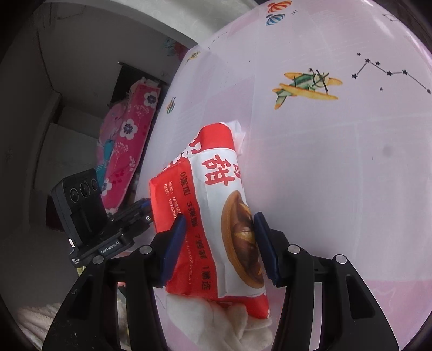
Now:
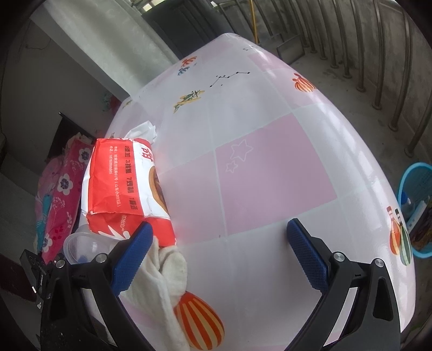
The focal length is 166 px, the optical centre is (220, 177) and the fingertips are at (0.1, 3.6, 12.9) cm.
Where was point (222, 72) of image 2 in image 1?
[372, 55]
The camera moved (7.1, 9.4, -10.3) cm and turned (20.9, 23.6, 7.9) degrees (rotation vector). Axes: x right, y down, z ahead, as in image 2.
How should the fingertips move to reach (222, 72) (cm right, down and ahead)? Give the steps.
Match in image 1: (372, 55)
Lens distortion: too large to triangulate
Depth ≈ 26.2 cm
Right of the camera ≈ 0.4 cm
Down from the camera ≈ -19.2 cm
From the fingertips = (right, down, depth) - fingertips = (0.4, -19.2, 26.2) - (0.1, 3.6, 12.9) = (0.3, -22.8, 13.3) cm
If I closed now, would that point be between the fingertips? no
